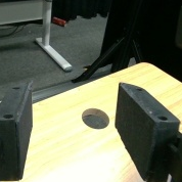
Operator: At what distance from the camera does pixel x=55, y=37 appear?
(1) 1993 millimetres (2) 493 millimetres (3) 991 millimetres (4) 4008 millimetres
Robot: (1) 1993 millimetres
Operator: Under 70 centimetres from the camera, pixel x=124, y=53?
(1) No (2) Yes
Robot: (1) No
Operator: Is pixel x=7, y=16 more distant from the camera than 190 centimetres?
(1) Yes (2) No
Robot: (2) No
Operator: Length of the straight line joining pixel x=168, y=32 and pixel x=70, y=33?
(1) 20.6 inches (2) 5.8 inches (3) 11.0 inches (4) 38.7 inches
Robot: (4) 38.7 inches
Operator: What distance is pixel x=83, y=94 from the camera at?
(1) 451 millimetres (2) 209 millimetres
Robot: (1) 451 millimetres
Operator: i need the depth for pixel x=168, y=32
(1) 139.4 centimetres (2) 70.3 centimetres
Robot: (1) 139.4 centimetres
